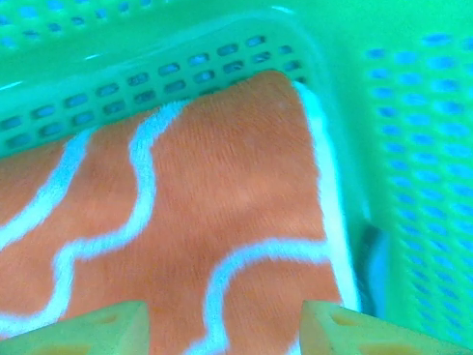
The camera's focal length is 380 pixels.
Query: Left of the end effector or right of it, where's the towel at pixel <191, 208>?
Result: left
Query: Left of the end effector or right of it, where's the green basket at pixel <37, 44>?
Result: left
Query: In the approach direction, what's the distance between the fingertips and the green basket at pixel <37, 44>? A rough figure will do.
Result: 6 cm
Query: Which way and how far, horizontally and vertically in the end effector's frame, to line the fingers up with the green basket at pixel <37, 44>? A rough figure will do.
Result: left by 6 cm, up by 6 cm
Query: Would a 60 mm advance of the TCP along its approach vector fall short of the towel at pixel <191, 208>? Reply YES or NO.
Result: NO
